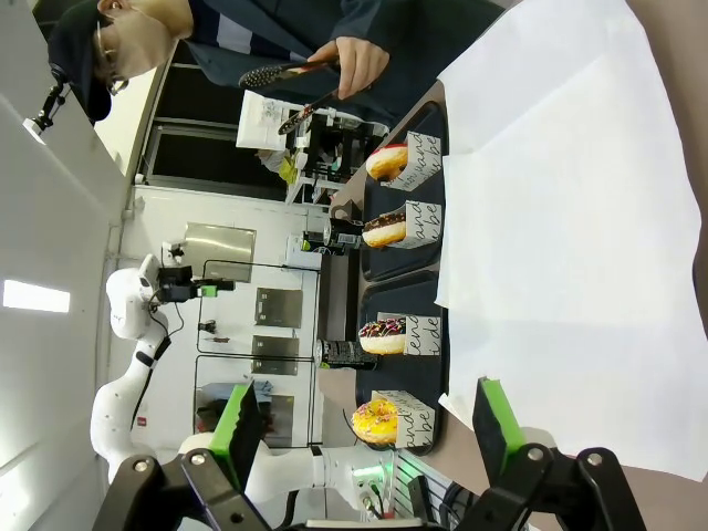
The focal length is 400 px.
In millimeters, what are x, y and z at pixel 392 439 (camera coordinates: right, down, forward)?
(56, 207, 487)

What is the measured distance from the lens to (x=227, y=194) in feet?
13.045

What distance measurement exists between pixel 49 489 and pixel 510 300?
3342mm

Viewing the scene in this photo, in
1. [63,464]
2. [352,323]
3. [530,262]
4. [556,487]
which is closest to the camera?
[556,487]

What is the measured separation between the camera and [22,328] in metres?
2.061

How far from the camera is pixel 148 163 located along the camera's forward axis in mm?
3870

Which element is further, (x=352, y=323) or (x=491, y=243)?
(x=352, y=323)

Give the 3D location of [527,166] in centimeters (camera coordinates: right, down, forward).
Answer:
(17.0, -10.6, 34.8)

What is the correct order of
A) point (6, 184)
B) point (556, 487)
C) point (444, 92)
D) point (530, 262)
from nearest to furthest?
1. point (556, 487)
2. point (530, 262)
3. point (444, 92)
4. point (6, 184)

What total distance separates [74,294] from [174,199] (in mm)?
1486

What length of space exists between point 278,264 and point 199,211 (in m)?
0.986

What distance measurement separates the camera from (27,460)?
1908 millimetres

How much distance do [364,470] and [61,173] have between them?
9.808ft

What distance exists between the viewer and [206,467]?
0.089 meters

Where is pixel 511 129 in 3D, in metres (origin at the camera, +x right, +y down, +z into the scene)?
(0.167, -0.151, 0.370)

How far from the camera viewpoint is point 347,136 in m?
2.316

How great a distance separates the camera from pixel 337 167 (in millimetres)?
2403

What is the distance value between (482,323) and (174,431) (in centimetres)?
389.3

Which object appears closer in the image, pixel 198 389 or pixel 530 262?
pixel 530 262

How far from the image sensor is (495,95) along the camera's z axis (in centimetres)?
39.4

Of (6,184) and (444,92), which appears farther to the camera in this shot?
(6,184)

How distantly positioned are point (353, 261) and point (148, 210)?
368.9 centimetres

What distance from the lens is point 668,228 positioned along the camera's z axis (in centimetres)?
20.2
